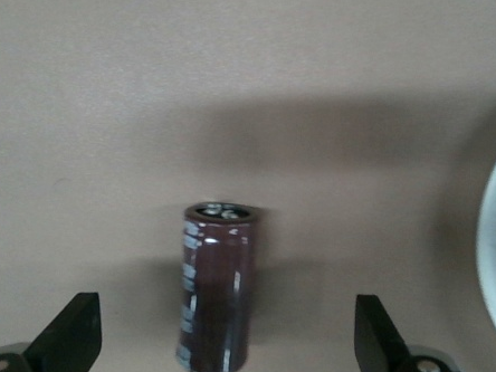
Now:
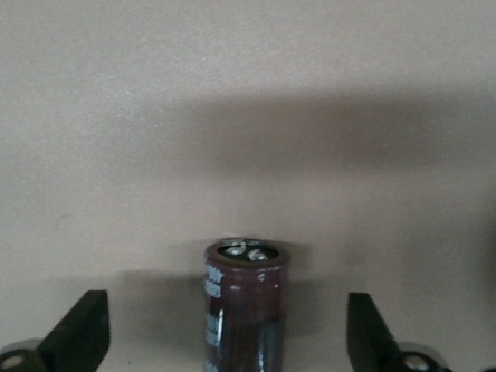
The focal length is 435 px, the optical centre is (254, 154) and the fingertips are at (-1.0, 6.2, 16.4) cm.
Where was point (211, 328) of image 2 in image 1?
[187, 275]
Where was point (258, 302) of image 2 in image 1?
[229, 254]
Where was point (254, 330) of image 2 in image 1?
[224, 279]
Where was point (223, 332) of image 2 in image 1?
[197, 281]
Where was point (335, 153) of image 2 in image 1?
[310, 150]
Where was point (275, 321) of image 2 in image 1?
[243, 272]
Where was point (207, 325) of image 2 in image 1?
[183, 273]
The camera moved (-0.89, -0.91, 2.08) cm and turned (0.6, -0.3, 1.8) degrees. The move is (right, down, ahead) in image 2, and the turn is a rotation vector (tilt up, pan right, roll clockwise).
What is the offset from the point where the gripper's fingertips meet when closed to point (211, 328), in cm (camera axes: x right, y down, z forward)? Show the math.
In image 1: (187, 275)
Lens distortion: small
Without the rotation = (187, 275) rotated by (-0.6, 0.3, -1.8) degrees = (193, 282)
Parallax in y = 282 − 328 = -46 px
Pixels from centre = 282 − 154 = 128 px
Depth = (focal length × move down − pixels from centre × move ahead) ÷ parallax = (435 × (-0.91) − 128 × 2.08) ÷ (-46) = (-395.85 − 266.24) ÷ (-46) = -662.09 ÷ (-46) = 14.4 cm
Right of the camera = (x − centre x) × depth ÷ focal length = (211 − 254) × 14.4 ÷ 435 = -1.4 cm
Down from the camera = (y − centre y) × depth ÷ focal length = (328 − 154) × 14.4 ÷ 435 = 5.8 cm
From the fingertips = (right, down, depth) − fingertips = (-1.4, 5.8, 14.4) − (-1.0, 6.2, 16.4) = (-0.4, -0.4, -2.0) cm
Between the fingers? yes
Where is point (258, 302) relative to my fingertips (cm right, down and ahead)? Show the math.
In image 1: (229, 254)
Lens distortion: small
Without the rotation = (229, 254) rotated by (-0.6, 0.3, -1.8) degrees = (234, 259)
Parallax in y = 259 − 302 = -43 px
Pixels from centre = 259 − 154 = 105 px
Depth = (focal length × move down − pixels from centre × move ahead) ÷ parallax = (435 × (-0.91) − 105 × 2.08) ÷ (-43) = (-395.85 − 218.4) ÷ (-43) = -614.25 ÷ (-43) = 14.3 cm
Right of the camera = (x − centre x) × depth ÷ focal length = (258 − 254) × 14.3 ÷ 435 = 0.1 cm
Down from the camera = (y − centre y) × depth ÷ focal length = (302 − 154) × 14.3 ÷ 435 = 4.9 cm
From the fingertips = (right, down, depth) − fingertips = (0.1, 4.9, 14.3) − (-1.0, 6.2, 16.4) = (1.1, -1.3, -2.1) cm
Between the fingers? maybe
